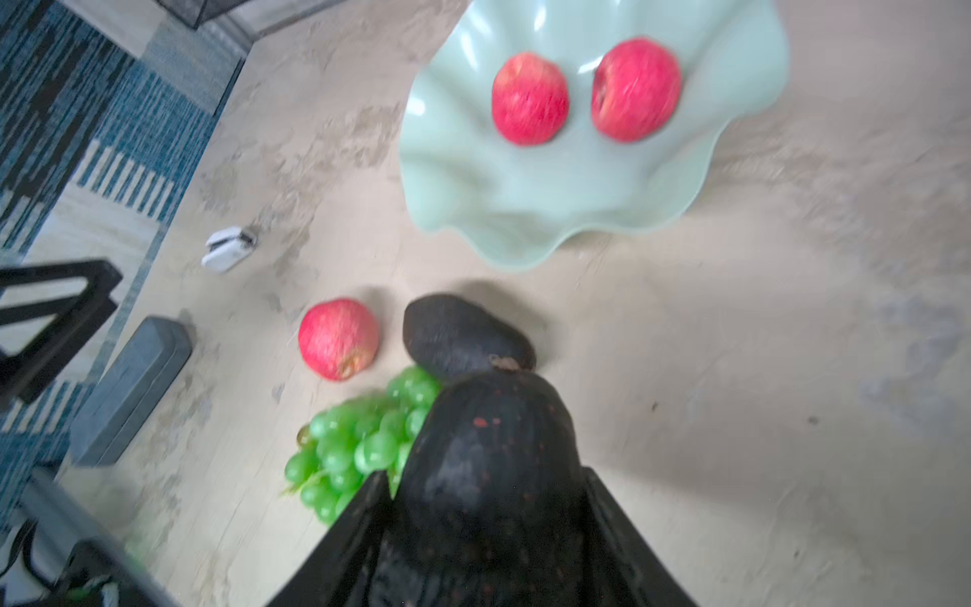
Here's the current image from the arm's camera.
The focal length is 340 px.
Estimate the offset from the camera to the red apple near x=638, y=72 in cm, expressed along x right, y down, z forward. (9.4, -12.5, 20.2)
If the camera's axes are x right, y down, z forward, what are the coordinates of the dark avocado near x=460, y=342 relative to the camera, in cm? (-1.2, 2.4, 20.0)
